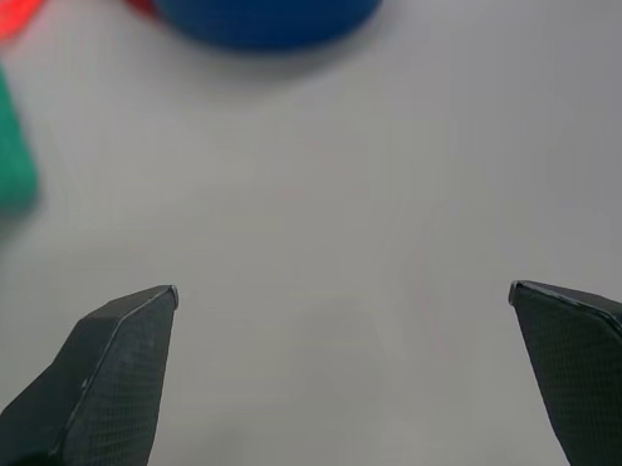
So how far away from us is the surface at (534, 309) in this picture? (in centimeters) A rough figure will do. 9 centimeters
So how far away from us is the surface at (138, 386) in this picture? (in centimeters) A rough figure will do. 7 centimeters
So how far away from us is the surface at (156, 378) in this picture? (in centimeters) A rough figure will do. 8 centimeters
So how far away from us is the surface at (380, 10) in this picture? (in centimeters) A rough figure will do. 25 centimeters
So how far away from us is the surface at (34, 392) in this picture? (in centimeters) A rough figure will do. 6 centimeters
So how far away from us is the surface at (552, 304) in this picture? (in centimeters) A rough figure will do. 9 centimeters
